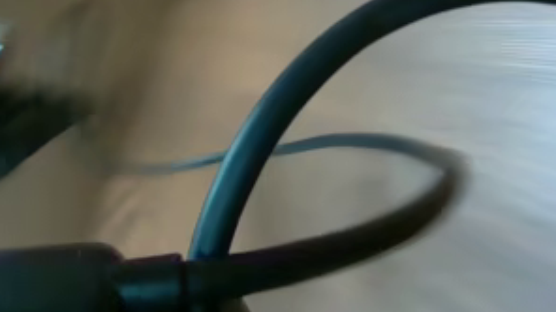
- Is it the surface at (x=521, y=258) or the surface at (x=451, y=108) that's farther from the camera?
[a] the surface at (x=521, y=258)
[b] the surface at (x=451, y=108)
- b
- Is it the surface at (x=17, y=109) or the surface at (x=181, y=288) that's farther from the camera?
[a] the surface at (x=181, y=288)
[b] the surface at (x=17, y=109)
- b
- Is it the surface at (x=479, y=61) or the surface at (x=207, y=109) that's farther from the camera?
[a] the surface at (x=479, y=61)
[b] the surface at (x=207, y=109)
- b
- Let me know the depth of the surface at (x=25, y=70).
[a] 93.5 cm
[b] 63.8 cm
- a
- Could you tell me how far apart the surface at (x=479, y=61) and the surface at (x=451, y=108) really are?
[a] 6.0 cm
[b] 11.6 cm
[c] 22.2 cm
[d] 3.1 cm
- d
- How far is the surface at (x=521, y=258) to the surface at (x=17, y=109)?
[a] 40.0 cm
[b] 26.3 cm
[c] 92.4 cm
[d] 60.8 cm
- a
